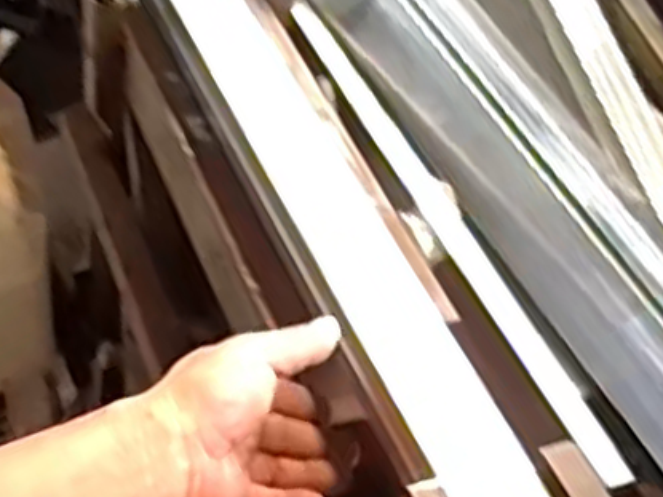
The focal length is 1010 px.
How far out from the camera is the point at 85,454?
45.1 centimetres

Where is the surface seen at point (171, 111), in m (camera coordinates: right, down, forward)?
(-0.122, -0.101, 0.759)

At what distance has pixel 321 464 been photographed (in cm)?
58.5

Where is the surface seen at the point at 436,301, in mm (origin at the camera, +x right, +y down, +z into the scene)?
(61, 35, 671)

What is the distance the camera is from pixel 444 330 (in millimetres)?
660

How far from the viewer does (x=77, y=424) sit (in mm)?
462

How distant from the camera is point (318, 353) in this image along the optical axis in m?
0.538

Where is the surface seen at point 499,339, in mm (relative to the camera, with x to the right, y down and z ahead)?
(97, 58, 661)

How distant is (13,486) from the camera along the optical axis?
0.434 m

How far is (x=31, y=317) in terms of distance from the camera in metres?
0.967

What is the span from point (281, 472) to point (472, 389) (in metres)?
0.137

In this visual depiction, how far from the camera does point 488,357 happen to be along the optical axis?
65.4 cm

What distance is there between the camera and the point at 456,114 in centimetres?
88.6
